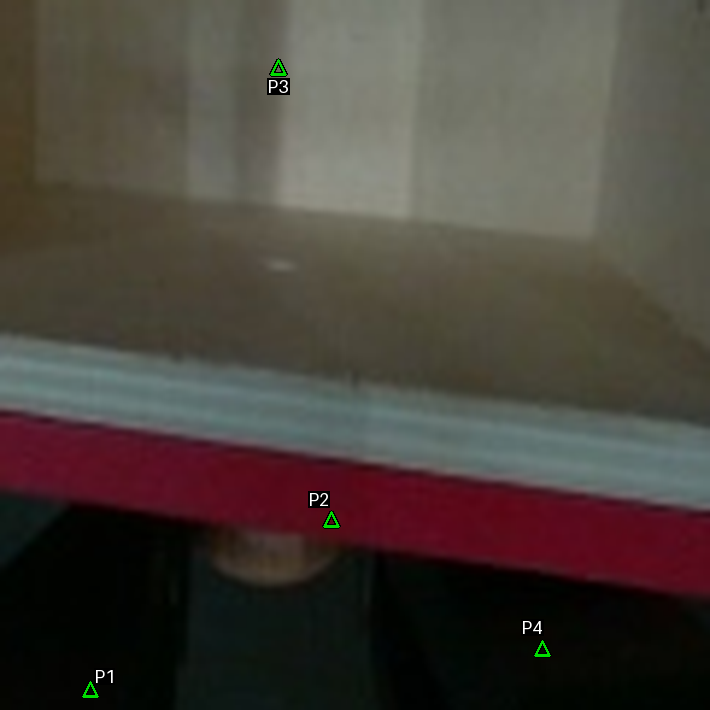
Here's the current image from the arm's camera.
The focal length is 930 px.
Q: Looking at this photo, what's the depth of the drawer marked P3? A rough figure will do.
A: 147 millimetres
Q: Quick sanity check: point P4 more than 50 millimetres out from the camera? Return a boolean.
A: true
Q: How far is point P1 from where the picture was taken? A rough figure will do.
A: 77 millimetres
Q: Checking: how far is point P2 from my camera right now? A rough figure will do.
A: 87 millimetres
